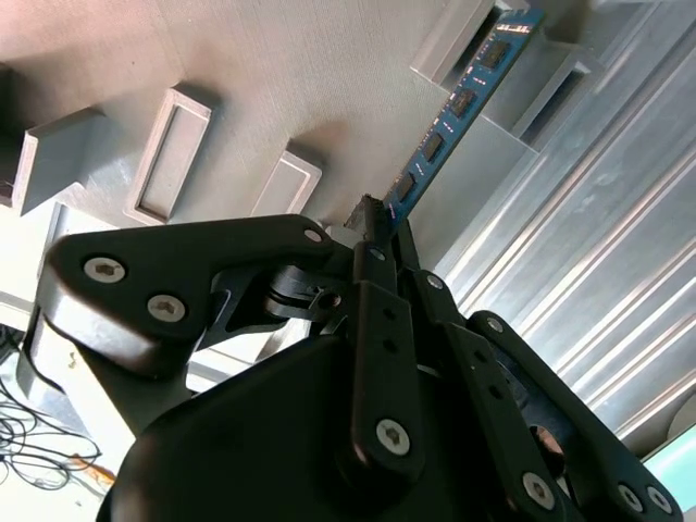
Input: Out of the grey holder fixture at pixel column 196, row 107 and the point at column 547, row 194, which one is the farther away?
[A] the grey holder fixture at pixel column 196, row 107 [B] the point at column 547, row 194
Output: [B] the point at column 547, row 194
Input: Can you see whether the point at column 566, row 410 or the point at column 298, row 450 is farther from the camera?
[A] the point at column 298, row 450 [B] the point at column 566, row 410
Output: [B] the point at column 566, row 410
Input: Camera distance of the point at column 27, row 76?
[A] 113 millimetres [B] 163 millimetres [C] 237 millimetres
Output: [B] 163 millimetres
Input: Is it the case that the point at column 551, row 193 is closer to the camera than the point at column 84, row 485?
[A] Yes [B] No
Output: [A] Yes
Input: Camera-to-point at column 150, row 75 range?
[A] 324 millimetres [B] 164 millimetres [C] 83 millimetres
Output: [B] 164 millimetres
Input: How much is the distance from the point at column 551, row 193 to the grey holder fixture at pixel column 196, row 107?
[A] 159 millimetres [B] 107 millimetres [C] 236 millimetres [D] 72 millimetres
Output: [A] 159 millimetres
